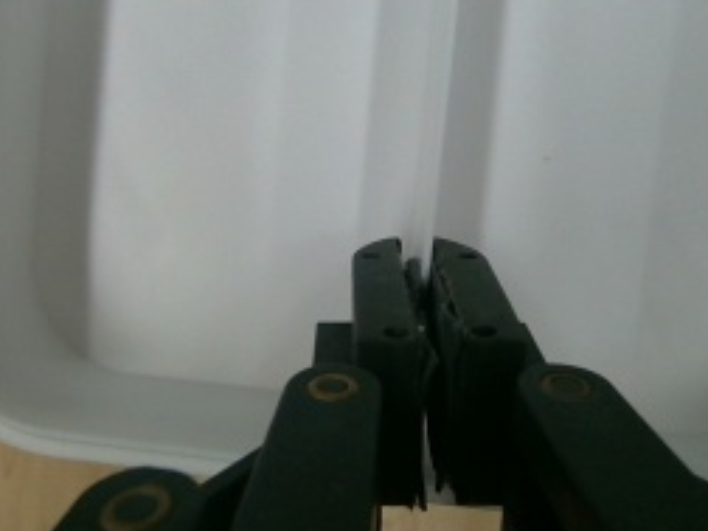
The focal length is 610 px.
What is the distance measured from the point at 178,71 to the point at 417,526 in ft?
0.796

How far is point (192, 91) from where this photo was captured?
0.178 metres

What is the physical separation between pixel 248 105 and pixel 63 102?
0.181 ft

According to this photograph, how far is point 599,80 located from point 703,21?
0.037m

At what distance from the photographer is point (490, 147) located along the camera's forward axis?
6.89 inches

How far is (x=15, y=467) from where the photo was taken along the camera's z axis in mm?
349

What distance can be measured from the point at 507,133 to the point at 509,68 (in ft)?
0.064

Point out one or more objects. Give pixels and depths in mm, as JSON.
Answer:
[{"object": "tray", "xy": [220, 130], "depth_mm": 177}]

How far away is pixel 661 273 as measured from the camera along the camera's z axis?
172 mm

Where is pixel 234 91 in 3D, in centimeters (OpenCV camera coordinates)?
(-3.5, -5.1, 17.8)

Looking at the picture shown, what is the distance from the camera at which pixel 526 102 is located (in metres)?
0.177

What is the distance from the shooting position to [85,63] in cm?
18.0

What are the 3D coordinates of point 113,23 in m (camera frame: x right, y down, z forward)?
(-0.073, -0.073, 0.182)

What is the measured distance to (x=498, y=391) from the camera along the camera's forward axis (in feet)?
0.260

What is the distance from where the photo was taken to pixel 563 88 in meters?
0.177
